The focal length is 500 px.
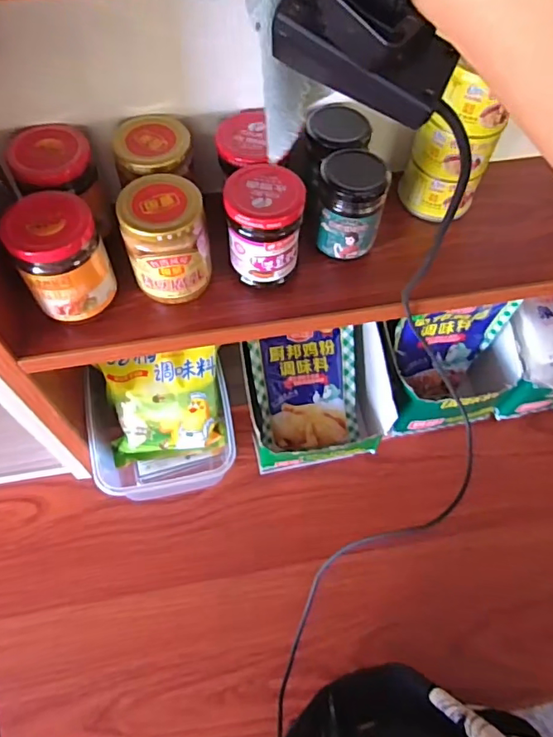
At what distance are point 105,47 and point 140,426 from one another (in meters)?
0.39

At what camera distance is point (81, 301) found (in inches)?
15.97

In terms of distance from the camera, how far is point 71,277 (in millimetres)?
385

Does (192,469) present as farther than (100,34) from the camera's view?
Yes

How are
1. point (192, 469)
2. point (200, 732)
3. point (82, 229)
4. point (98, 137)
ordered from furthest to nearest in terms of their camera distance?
1. point (192, 469)
2. point (200, 732)
3. point (98, 137)
4. point (82, 229)

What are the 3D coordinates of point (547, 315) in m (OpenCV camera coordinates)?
(0.327, -0.063, 0.609)

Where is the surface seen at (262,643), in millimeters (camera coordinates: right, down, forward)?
(-16, 316, 581)

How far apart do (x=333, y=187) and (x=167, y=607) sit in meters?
0.49

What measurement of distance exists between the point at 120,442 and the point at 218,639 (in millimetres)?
262

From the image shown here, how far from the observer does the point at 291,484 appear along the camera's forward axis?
66.6 cm

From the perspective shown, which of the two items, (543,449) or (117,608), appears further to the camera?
(543,449)

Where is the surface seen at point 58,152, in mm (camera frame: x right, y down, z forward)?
(-178, -176, 412)

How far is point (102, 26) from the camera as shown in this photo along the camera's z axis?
0.38 meters

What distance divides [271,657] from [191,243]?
0.47 metres

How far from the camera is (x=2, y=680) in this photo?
53.8cm

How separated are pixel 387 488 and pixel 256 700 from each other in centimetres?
28.8

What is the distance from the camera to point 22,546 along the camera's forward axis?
614mm

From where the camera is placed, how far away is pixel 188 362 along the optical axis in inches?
23.96

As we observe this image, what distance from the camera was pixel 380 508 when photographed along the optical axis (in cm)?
65.5

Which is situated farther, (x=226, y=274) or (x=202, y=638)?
(x=202, y=638)

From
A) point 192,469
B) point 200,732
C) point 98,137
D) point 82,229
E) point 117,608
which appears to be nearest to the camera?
point 82,229

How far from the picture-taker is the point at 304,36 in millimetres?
185

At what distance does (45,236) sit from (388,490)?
0.51m
